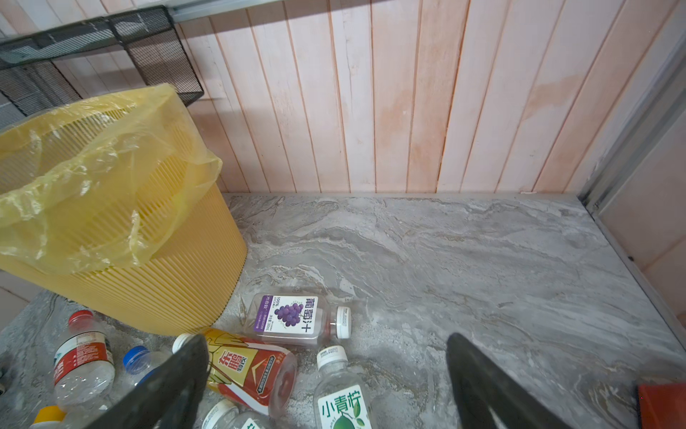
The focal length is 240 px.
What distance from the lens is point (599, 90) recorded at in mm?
373

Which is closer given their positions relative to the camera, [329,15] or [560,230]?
[329,15]

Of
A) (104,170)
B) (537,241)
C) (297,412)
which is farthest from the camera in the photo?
(537,241)

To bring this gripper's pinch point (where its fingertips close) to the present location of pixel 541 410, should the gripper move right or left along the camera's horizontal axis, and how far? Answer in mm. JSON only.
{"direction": "right", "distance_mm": 55}

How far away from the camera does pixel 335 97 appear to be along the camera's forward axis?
471 millimetres

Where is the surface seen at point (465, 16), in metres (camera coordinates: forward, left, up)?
(0.353, -0.206, 0.267)

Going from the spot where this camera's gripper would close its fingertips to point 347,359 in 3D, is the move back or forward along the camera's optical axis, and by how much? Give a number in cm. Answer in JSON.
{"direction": "forward", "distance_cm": 21.9}

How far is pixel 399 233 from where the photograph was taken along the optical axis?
1.544ft

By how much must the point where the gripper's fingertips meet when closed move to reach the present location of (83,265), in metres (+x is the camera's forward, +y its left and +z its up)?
(0.136, 0.232, 0.001)

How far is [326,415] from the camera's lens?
0.27 meters

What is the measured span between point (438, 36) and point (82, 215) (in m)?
0.50

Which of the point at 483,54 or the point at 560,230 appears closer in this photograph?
the point at 483,54

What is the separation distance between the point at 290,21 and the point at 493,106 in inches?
14.82

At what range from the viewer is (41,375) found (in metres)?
0.41

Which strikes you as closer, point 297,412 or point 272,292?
point 297,412

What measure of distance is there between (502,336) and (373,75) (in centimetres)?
43.1

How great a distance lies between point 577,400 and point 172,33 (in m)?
0.77

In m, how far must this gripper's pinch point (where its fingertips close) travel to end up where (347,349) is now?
0.29

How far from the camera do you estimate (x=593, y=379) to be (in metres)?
0.28

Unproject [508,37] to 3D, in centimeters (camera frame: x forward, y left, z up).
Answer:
(35.6, -27.2, 24.1)

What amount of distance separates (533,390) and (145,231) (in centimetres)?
47.5

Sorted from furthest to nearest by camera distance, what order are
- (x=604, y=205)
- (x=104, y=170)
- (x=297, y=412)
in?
1. (x=604, y=205)
2. (x=297, y=412)
3. (x=104, y=170)

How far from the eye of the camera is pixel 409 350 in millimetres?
333

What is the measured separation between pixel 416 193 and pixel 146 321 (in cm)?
55.4

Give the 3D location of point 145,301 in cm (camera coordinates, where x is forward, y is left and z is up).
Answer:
(31.7, 23.9, -11.3)

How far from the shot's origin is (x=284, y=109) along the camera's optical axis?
51.0 centimetres

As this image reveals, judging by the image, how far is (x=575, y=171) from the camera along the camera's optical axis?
45.9 cm
